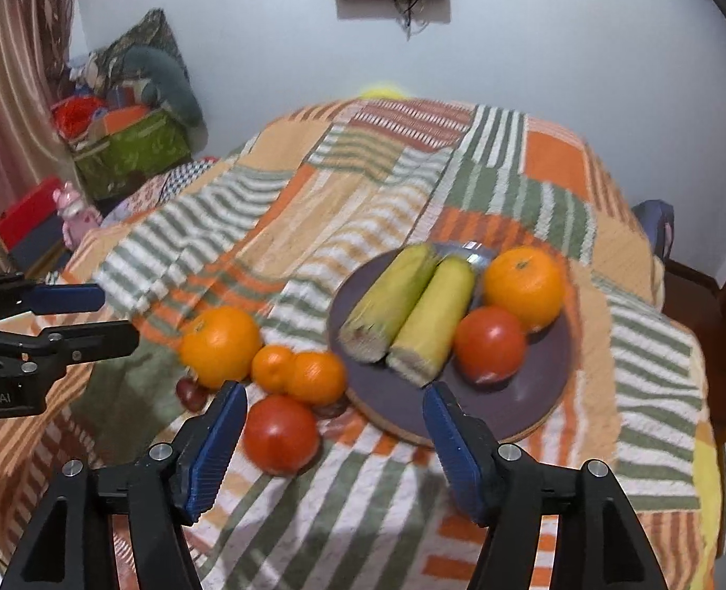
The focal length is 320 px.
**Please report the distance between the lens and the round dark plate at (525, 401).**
7.5 inches

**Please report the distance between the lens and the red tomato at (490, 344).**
7.5 inches

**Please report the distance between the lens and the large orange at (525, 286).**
8.3 inches

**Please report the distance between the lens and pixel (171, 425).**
7.5 inches

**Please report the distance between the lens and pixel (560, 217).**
13.6 inches

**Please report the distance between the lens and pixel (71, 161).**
38.6 inches

